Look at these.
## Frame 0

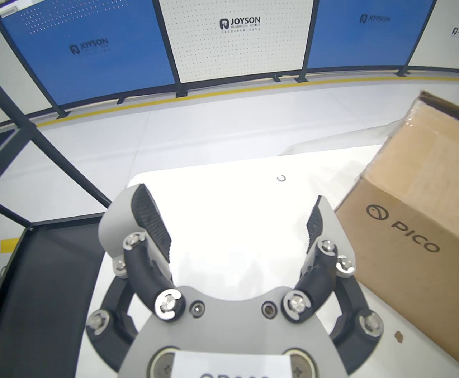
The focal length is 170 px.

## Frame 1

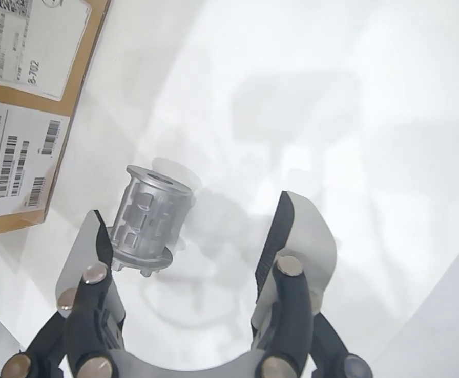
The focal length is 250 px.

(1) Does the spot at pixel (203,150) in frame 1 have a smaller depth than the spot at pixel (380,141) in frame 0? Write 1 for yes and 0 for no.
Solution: 1
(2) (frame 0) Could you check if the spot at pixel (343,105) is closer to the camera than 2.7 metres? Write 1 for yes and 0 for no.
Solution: 1
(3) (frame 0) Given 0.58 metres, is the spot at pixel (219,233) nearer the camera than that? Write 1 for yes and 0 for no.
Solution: 1
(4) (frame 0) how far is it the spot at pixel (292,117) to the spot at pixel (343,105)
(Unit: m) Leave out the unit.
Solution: 0.59
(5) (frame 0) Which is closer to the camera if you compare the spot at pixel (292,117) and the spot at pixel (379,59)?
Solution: spot at pixel (292,117)
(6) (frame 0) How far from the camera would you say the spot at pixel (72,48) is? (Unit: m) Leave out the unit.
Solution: 1.50
